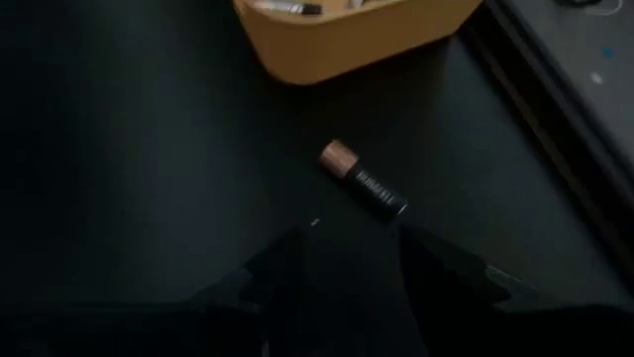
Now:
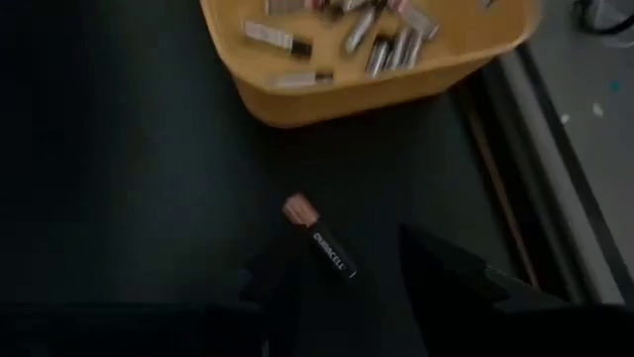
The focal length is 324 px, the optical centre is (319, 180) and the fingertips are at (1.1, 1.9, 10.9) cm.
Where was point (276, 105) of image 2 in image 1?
[293, 42]
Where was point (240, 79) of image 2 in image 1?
[247, 7]
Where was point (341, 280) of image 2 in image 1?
[391, 215]
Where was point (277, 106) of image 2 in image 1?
[294, 42]
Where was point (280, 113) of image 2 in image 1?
[297, 56]
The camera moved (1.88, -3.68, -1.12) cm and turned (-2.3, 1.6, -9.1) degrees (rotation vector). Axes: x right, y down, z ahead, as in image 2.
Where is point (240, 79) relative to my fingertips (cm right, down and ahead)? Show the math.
Match in image 1: (247, 7)
Lens distortion: small
Corrected for the turn = (247, 7) rotated by (2.3, -1.6, 9.1) degrees = (266, -21)
Shift in y = -21 - 79 = -100 px
Pixels from centre = -21 - 180 = -201 px
Depth = (focal length · move down - pixels from centre · move ahead) / shift = (324 · (-3.68) - (-201) · (-1.12)) / (-100) = (-1192.32 - 225.12) / (-100) = -1417.44 / (-100) = 14.2 cm
Right of the camera = (x - centre x) · depth / focal length = (240 - 319) · 14.2 / 324 = -3.5 cm
Down from the camera = (y - centre y) · depth / focal length = (79 - 180) · 14.2 / 324 = -4.4 cm
From the fingertips = (right, down, depth) - fingertips = (-3.5, -4.4, 14.2) - (1.1, 1.9, 10.9) = (-4.6, -6.3, 3.3) cm
Between the fingers? no
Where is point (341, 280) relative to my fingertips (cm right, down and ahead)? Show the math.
Match in image 1: (391, 215)
Lens distortion: small
Corrected for the turn = (391, 215) rotated by (2.3, -1.6, 9.1) degrees = (376, 212)
Shift in y = 212 - 280 = -68 px
Pixels from centre = 212 - 180 = 32 px
Depth = (focal length · move down - pixels from centre · move ahead) / shift = (324 · (-3.68) - 32 · (-1.12)) / (-68) = (-1192.32 - (-35.84)) / (-68) = -1156.48 / (-68) = 17.0 cm
Right of the camera = (x - centre x) · depth / focal length = (341 - 319) · 17.0 / 324 = 1.2 cm
Down from the camera = (y - centre y) · depth / focal length = (280 - 180) · 17.0 / 324 = 5.2 cm
From the fingertips = (right, down, depth) - fingertips = (1.2, 5.2, 17.0) - (1.1, 1.9, 10.9) = (0.1, 3.3, 6.1) cm
Between the fingers? no
